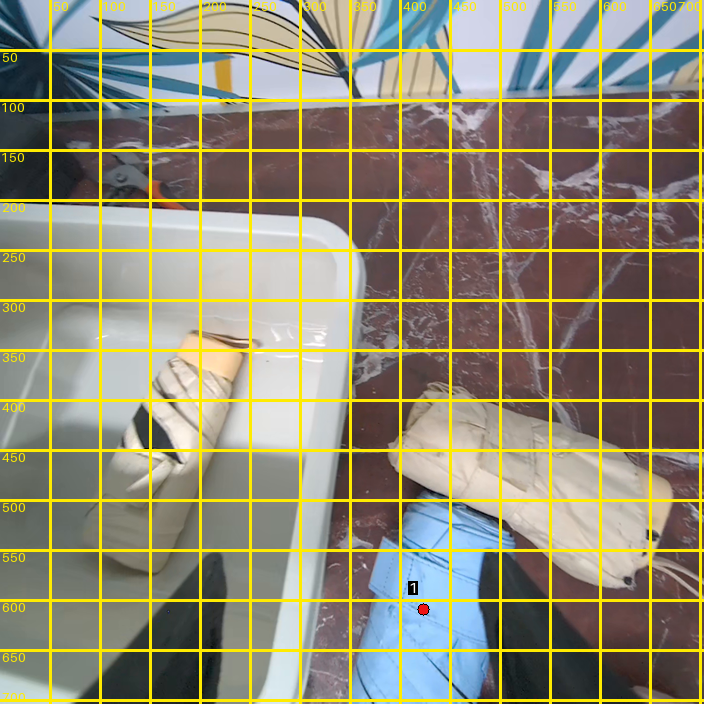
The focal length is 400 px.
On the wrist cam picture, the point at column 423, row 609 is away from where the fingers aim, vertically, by 5.8 in down.
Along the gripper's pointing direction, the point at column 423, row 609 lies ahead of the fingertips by 3.2 in.
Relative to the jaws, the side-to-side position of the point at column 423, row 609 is 1.5 in right.
